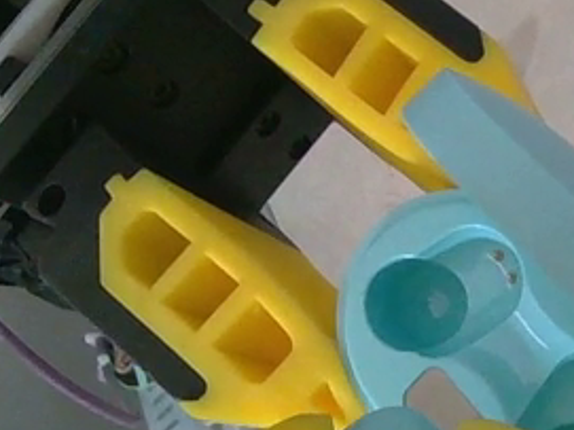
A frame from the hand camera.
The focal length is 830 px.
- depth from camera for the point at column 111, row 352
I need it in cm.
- roughly 60.1 centimetres
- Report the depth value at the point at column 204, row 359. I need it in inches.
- roughly 5.4 inches
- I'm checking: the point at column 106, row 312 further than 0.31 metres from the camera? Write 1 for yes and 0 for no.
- 0
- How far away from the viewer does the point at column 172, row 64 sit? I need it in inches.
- roughly 6.4 inches
